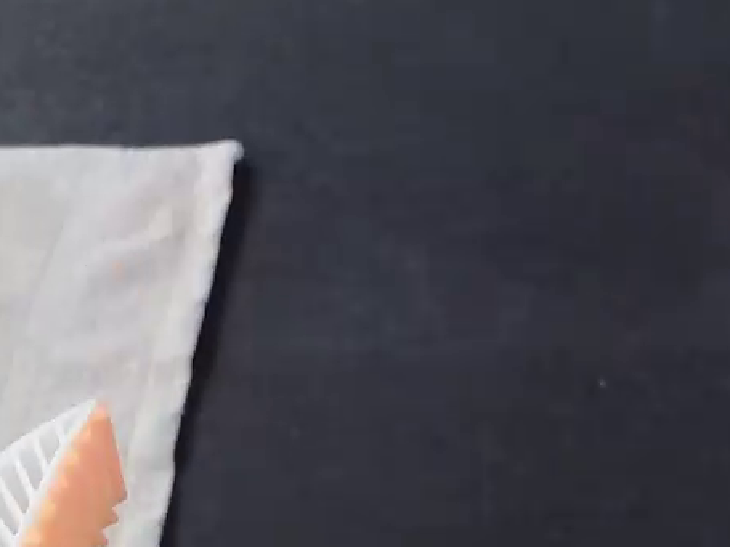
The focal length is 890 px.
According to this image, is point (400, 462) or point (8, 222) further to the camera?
point (8, 222)

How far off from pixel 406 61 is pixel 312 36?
57 mm

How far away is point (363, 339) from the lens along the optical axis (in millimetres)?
349

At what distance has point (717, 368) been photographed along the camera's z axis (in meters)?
0.33

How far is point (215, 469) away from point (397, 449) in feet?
0.22

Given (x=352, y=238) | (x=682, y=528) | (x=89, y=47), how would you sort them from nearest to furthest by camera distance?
(x=682, y=528) → (x=352, y=238) → (x=89, y=47)

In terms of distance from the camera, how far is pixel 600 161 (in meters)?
0.40

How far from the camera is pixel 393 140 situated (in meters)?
0.41

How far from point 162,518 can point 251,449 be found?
1.72 inches

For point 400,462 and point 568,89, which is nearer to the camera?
point 400,462

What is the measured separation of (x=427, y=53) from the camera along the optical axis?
0.45m

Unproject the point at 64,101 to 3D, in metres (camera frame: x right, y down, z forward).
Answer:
(-0.167, -0.095, 0.452)

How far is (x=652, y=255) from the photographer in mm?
363

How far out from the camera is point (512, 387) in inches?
13.02

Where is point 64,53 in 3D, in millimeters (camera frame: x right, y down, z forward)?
(-180, -130, 478)

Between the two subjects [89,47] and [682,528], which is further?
[89,47]

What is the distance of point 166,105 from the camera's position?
44.1 cm

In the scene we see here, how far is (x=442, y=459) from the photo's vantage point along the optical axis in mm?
316

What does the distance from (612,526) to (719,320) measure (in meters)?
0.10

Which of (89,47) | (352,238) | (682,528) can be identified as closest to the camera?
(682,528)

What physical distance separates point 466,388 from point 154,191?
173 mm

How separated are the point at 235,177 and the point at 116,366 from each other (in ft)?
0.36

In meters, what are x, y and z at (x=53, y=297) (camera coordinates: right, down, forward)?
(-0.139, 0.010, 0.369)
